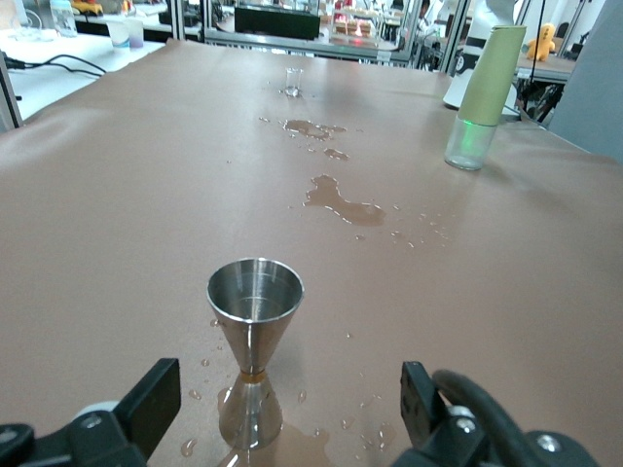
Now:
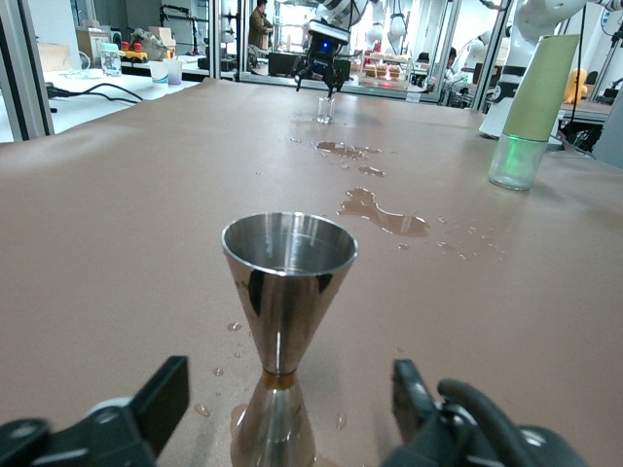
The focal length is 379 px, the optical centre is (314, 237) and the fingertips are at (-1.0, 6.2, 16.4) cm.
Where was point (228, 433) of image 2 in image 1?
[216, 411]
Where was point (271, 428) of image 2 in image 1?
[247, 410]
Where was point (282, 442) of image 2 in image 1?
[257, 418]
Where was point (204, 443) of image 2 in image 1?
[199, 419]
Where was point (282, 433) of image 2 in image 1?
[256, 412]
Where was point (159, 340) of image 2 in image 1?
[152, 338]
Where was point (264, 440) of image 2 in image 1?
[243, 417]
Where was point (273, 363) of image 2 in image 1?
[247, 369]
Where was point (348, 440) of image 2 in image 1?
[307, 410]
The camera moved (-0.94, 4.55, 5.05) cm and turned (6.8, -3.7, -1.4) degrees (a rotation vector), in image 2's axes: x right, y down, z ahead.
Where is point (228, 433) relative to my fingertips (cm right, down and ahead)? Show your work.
In image 1: (216, 411)
Lens distortion: small
Corrected for the turn = (216, 411) rotated by (-6.8, 3.7, 1.4) degrees = (231, 463)
Parallax in y = 463 - 433 = 30 px
Pixels from centre = 463 - 237 = 226 px
Depth = (focal length · move down - pixels from centre · move ahead) / parallax = (379 · 4.55 - 226 · 5.05) / 30 = (1724.45 - 1141.3) / 30 = 583.15 / 30 = 19.4 cm
Right of the camera = (x - centre x) · depth / focal length = (228 - 314) · 19.4 / 379 = -4.4 cm
Down from the camera = (y - centre y) · depth / focal length = (433 - 237) · 19.4 / 379 = 10.0 cm
Offset = (right, down, depth) - fingertips = (-4.4, 10.0, 19.4) - (-1.0, 6.2, 16.4) = (-3.4, 3.8, 3.0) cm
Between the fingers? no
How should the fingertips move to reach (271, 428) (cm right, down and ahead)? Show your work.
In image 1: (247, 410)
Lens distortion: small
Corrected for the turn = (247, 410) rotated by (-6.8, 3.7, 1.4) degrees = (264, 464)
Parallax in y = 464 - 428 = 36 px
Pixels from centre = 464 - 237 = 227 px
Depth = (focal length · move down - pixels from centre · move ahead) / parallax = (379 · 4.55 - 227 · 5.05) / 36 = (1724.45 - 1146.35) / 36 = 578.1 / 36 = 16.1 cm
Right of the camera = (x - centre x) · depth / focal length = (271 - 314) · 16.1 / 379 = -1.8 cm
Down from the camera = (y - centre y) · depth / focal length = (428 - 237) · 16.1 / 379 = 8.1 cm
Offset = (right, down, depth) - fingertips = (-1.8, 8.1, 16.1) - (-1.0, 6.2, 16.4) = (-0.8, 1.9, -0.3) cm
Between the fingers? maybe
